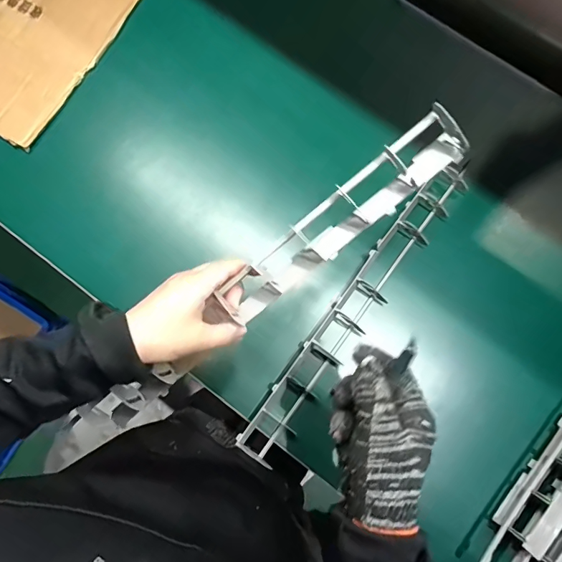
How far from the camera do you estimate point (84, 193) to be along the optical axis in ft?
2.09

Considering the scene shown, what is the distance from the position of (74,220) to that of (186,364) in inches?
15.00

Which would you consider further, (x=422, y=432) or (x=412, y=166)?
(x=412, y=166)

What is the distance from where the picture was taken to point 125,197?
0.68 metres

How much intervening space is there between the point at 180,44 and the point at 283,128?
22.7 centimetres

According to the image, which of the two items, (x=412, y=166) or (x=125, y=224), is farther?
(x=125, y=224)

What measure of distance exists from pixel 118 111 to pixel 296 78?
31.8 cm

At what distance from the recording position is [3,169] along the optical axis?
544mm

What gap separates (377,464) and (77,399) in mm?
247

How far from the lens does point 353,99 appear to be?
0.78m

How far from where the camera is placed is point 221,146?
74.1 cm

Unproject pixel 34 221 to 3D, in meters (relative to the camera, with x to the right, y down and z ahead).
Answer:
(-0.365, -0.088, 0.610)

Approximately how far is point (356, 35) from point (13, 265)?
1.53 metres

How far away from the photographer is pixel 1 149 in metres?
0.54

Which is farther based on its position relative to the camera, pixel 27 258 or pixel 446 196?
pixel 27 258

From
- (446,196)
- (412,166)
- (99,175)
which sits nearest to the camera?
(412,166)

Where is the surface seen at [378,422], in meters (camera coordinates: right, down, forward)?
(0.070, 0.101, 0.295)

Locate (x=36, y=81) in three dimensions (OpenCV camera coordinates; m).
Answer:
(-0.331, -0.271, 0.561)

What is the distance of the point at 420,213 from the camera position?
539 mm

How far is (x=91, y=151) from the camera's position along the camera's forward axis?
60.9 centimetres

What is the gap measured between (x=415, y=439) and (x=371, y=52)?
68.3 centimetres

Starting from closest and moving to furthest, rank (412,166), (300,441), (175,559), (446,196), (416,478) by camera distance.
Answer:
(175,559) < (416,478) < (412,166) < (300,441) < (446,196)

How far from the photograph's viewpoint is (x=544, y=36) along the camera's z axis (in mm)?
652
